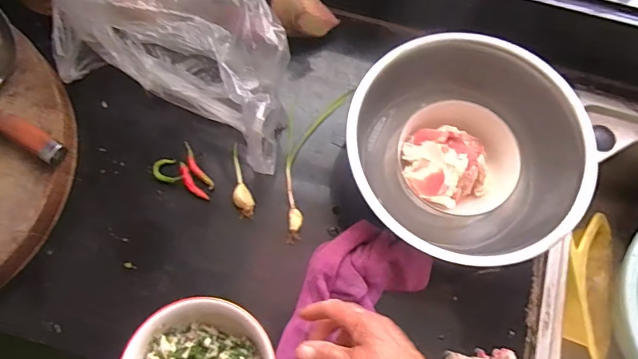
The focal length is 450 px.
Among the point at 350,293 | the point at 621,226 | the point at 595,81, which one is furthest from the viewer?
the point at 621,226

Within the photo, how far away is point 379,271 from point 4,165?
17.81 inches

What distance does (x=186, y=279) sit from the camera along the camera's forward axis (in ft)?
1.71

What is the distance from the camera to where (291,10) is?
0.58 meters

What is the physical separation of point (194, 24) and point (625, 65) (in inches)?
24.21

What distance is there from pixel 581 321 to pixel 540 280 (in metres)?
0.16

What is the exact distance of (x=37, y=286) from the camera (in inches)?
20.54

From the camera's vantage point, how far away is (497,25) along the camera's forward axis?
2.243 feet

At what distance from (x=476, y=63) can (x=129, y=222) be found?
17.71 inches

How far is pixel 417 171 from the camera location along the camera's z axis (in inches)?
20.53

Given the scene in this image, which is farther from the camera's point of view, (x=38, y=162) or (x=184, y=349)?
(x=38, y=162)

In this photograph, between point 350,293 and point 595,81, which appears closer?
point 350,293

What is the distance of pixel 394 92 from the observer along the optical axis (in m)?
0.54

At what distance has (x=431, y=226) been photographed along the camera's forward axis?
54.7 centimetres

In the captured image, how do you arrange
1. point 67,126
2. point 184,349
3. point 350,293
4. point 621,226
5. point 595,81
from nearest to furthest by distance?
point 184,349
point 350,293
point 67,126
point 595,81
point 621,226

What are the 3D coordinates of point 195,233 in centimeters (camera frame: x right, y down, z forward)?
(-15.1, 6.6, 53.4)

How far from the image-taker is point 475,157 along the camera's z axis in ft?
1.71

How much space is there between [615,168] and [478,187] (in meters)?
0.34

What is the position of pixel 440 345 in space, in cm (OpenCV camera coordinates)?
(14.0, 19.2, 51.5)

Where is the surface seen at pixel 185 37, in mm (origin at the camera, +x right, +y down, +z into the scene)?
(-142, -151, 474)

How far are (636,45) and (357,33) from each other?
39.6cm

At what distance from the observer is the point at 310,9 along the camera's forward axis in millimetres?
591
